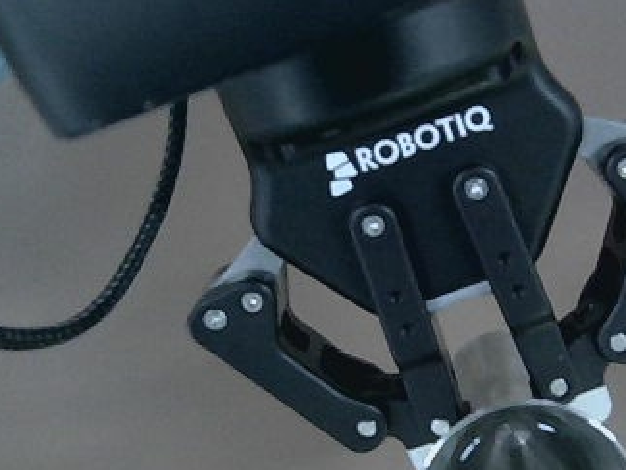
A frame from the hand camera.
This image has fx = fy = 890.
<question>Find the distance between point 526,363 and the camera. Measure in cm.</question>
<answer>20.4 cm</answer>
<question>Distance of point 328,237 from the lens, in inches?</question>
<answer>7.9 in</answer>
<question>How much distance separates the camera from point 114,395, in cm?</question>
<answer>43.0 cm</answer>
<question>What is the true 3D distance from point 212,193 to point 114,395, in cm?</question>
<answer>11.1 cm</answer>
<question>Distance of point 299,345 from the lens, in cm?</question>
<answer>21.8 cm</answer>
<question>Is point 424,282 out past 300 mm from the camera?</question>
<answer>no</answer>
